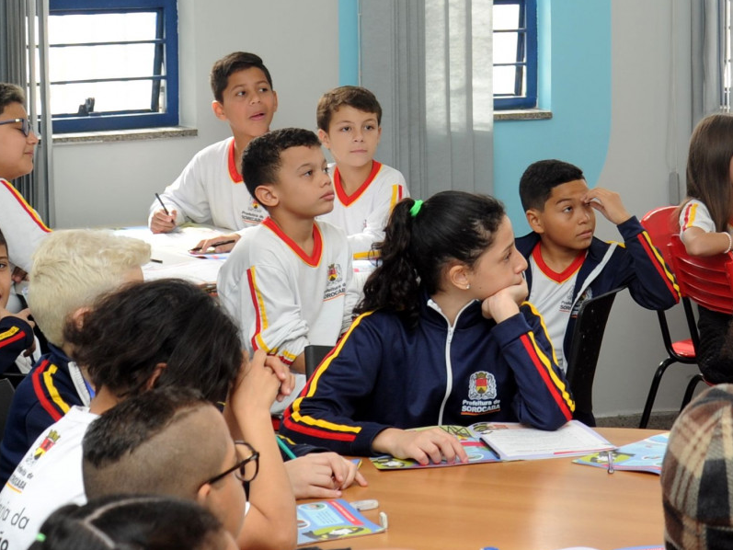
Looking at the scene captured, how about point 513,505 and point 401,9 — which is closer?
point 513,505

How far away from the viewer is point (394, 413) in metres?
3.19

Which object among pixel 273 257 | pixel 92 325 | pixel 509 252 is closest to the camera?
pixel 92 325

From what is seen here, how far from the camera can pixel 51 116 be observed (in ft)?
18.1

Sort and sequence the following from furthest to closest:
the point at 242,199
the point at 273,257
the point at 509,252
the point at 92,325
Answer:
the point at 242,199
the point at 273,257
the point at 509,252
the point at 92,325

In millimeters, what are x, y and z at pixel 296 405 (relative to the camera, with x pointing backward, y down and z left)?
(-3123, 271, 144)

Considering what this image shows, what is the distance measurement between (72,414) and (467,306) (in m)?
1.21

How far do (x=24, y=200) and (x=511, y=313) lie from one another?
86.9 inches

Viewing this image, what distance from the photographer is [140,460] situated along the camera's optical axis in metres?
1.81

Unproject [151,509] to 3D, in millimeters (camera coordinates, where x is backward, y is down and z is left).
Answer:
(-1389, 215, 197)

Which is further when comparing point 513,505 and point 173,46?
point 173,46

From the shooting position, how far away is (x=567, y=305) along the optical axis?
4365 mm

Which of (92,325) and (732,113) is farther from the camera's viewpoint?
(732,113)

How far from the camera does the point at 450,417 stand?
10.5 feet

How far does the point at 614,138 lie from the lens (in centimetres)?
624

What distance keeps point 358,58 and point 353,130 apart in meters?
0.76

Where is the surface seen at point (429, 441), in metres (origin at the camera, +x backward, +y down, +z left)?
(-2.83, 0.32, -0.12)

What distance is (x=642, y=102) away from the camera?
6237mm

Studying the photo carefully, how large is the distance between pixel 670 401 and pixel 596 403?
0.32 meters

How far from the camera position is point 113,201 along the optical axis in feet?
18.8

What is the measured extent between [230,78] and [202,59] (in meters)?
0.50

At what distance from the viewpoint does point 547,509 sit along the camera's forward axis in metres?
2.50

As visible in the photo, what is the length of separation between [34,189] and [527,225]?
80.1 inches
